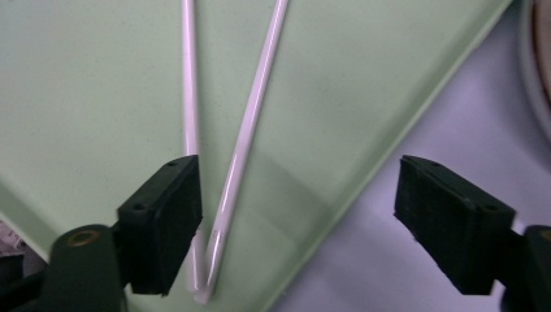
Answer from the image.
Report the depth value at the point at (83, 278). approximately 5.1 centimeters
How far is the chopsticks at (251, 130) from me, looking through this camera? approximately 13.8 centimeters
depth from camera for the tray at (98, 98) approximately 14.7 centimeters
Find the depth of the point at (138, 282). approximately 6.6 centimeters
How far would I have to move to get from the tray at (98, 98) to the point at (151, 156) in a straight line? approximately 4.3 centimeters
